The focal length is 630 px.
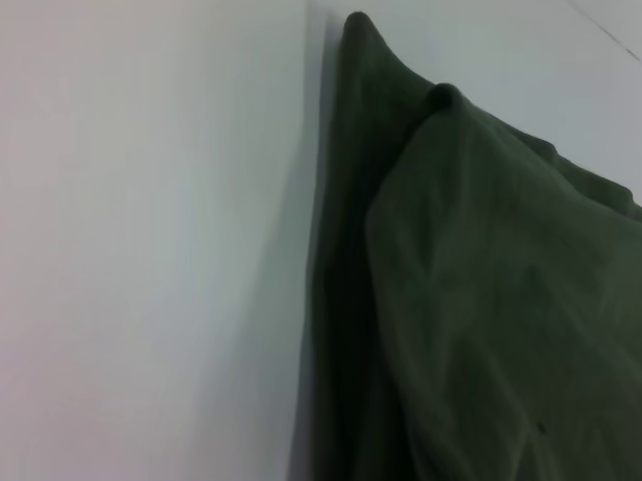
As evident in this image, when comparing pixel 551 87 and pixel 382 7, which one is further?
pixel 551 87

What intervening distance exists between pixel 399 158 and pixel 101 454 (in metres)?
0.148

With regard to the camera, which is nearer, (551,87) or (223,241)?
(223,241)

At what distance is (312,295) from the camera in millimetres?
216

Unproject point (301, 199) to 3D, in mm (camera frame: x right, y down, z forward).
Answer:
(-7, -14, 223)

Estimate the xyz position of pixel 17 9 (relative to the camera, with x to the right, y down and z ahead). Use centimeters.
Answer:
(-8.3, -6.3, 17.6)

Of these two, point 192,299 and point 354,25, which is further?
point 354,25

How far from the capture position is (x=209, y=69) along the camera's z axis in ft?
0.693

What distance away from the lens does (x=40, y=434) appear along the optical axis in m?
0.154

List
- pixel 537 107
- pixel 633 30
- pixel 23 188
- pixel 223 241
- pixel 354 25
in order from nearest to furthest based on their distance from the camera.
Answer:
pixel 23 188 → pixel 223 241 → pixel 354 25 → pixel 537 107 → pixel 633 30

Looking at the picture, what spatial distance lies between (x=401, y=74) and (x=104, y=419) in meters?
0.173

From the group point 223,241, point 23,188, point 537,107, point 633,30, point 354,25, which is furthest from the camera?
point 633,30

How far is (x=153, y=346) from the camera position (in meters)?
0.177

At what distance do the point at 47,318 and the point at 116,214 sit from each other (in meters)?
0.034

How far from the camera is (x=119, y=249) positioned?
0.582 ft

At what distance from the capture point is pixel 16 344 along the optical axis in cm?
15.6

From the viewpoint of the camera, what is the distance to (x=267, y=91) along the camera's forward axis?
0.737 feet

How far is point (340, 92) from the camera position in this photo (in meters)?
0.243

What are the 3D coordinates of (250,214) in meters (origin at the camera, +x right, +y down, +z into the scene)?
(-0.023, -0.009, 0.208)

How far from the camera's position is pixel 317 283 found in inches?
8.56

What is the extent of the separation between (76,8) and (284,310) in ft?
0.361

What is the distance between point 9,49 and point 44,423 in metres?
0.098

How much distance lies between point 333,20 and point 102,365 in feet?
0.530
